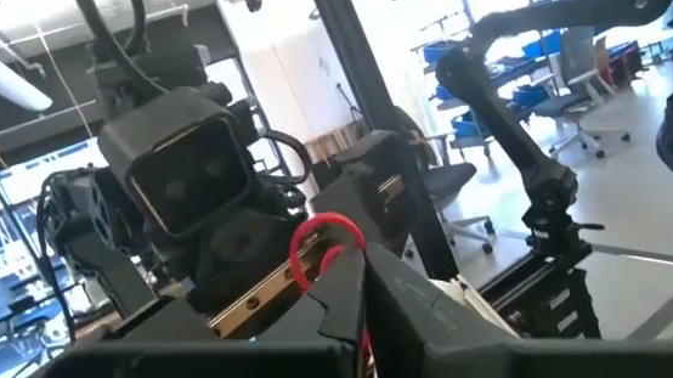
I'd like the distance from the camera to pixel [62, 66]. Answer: The camera is 382.2 cm from pixel [62, 66].
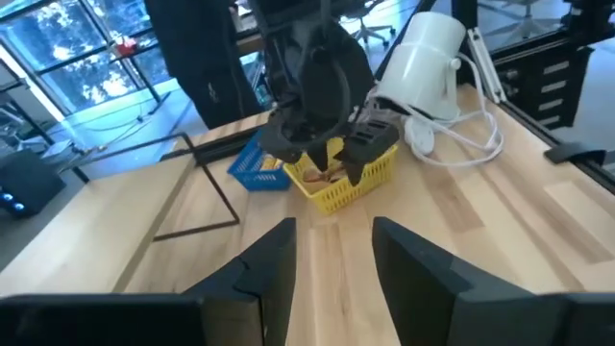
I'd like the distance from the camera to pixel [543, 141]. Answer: The camera is 45.0 cm from pixel [543, 141].
